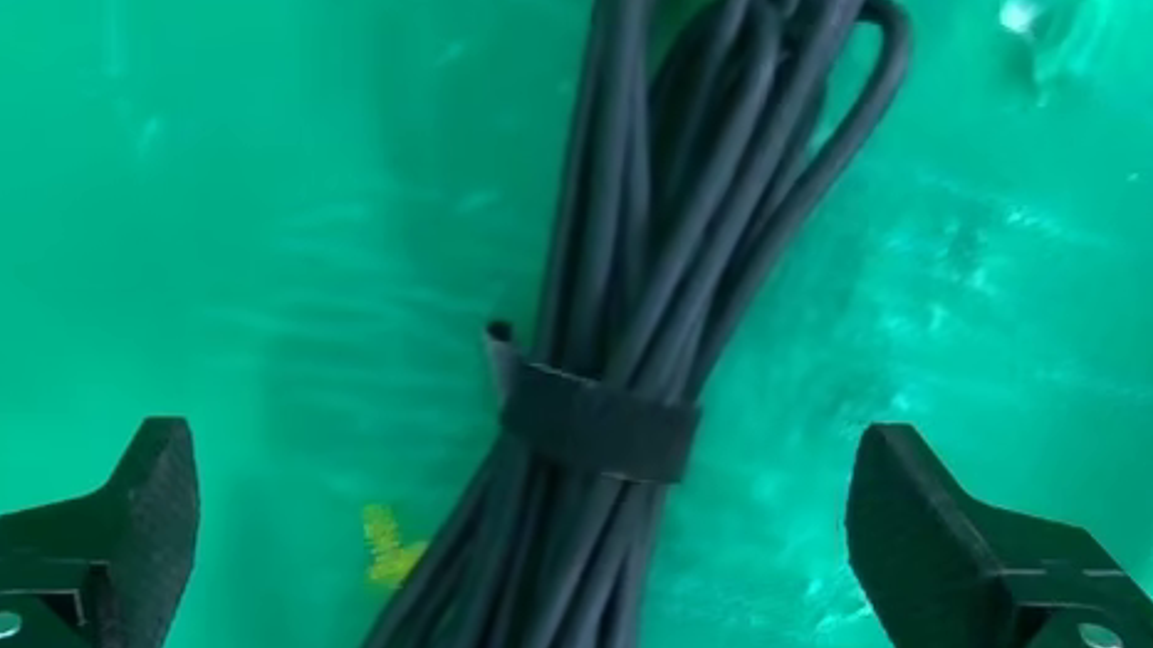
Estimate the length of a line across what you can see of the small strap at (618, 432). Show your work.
Physical size ≈ 2.9 cm
Edge pixels: (495, 379), (686, 462)
Size in pixels = √((686 - 495)² + (462 - 379)²) = 208 px
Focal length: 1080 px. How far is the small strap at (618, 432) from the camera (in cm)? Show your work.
Depth = focal length × physical size / size in pixels = 1080 × 2.9 / 208 = 15.1 cm
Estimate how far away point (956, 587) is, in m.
0.126
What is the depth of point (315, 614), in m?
0.181
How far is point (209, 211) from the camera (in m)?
0.169
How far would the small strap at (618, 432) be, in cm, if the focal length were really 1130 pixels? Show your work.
Depth = focal length × physical size / size in pixels = 1130 × 2.9 / 208 = 15.8 cm
